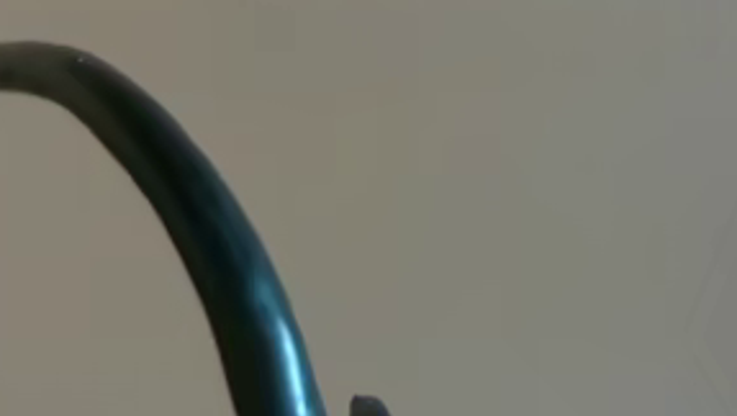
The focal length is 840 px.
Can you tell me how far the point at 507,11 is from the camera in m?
0.399

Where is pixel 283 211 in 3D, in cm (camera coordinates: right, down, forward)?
(-4.6, 0.2, 45.1)

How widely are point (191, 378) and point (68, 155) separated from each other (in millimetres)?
148

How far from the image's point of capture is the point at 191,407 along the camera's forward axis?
0.498m

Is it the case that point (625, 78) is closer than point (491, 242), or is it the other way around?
point (625, 78)

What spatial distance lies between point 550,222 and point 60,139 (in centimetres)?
27.2

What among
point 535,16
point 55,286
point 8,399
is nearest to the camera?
point 535,16

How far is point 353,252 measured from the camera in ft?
1.483

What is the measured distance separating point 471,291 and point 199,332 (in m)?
0.158

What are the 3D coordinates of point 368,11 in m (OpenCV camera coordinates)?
(0.000, -0.098, 0.409)

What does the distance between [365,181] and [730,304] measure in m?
0.194

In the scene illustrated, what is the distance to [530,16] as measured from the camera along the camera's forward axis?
1.308 ft

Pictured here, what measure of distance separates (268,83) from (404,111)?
72 millimetres

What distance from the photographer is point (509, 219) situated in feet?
1.418

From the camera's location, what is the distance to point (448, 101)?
41.9 cm

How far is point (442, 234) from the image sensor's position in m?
0.441

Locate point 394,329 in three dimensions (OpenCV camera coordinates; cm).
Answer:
(1.4, 6.6, 46.2)

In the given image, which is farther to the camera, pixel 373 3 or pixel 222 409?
pixel 222 409

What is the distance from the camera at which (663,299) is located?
1.419ft

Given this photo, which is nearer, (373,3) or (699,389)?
(373,3)

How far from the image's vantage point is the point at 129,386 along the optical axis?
503 mm

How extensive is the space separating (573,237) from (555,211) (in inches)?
0.64

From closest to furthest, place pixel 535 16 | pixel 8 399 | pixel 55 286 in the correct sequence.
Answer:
pixel 535 16
pixel 55 286
pixel 8 399
